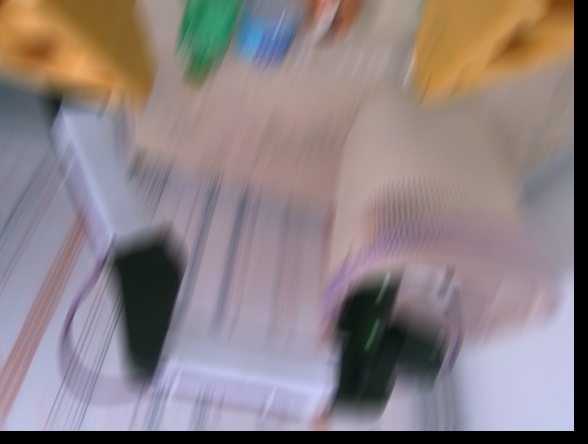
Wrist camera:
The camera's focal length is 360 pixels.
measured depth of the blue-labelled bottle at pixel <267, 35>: 41.9 centimetres
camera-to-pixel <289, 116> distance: 58.7 centimetres
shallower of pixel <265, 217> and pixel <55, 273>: pixel <55, 273>
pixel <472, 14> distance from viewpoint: 6.7 centimetres
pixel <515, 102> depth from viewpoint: 51.6 centimetres
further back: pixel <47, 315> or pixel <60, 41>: pixel <47, 315>
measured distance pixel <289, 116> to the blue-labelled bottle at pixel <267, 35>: 17.7 centimetres
